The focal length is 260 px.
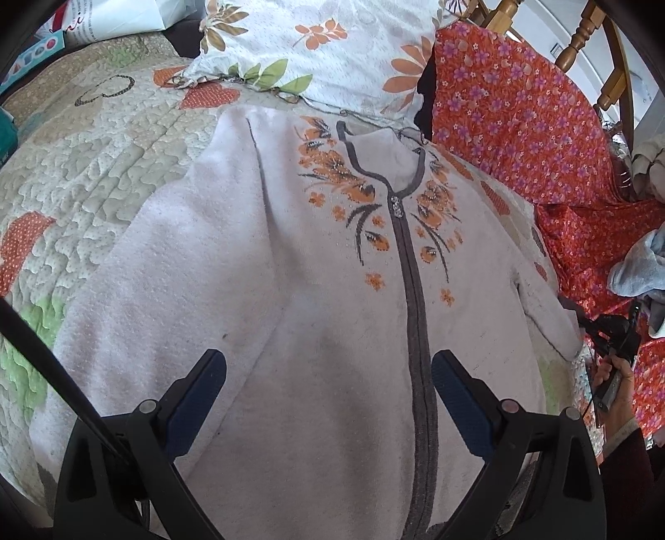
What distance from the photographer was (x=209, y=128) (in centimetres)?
24.4

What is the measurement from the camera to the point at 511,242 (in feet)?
1.245

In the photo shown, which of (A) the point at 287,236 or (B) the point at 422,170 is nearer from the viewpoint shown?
(A) the point at 287,236

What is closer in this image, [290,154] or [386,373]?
[386,373]

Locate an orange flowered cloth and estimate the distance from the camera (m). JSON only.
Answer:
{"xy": [519, 116], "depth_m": 0.376}

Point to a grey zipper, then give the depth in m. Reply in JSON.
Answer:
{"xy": [415, 290], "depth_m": 0.217}

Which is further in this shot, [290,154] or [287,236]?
[290,154]

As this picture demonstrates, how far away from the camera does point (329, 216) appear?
0.227 m

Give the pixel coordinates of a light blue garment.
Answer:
(640,266)

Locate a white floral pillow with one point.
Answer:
[315,45]

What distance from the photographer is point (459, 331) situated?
21.5 centimetres

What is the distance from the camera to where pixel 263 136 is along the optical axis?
25.1 centimetres

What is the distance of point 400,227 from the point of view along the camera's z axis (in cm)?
25.5

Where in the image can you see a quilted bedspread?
(83, 175)

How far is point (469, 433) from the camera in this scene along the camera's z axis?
0.066m

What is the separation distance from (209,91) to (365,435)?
1.487ft

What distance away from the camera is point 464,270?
0.266 meters

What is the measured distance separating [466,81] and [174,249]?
0.591 meters

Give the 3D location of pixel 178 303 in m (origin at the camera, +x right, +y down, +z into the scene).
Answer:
(-0.098, 0.016, 0.146)

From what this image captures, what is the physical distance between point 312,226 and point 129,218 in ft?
0.526

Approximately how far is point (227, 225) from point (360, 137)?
8.64 inches

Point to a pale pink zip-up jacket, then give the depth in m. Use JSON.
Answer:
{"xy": [233, 266], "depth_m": 0.174}

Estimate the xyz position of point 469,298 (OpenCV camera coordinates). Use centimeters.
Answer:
(15.0, 2.1, 24.4)
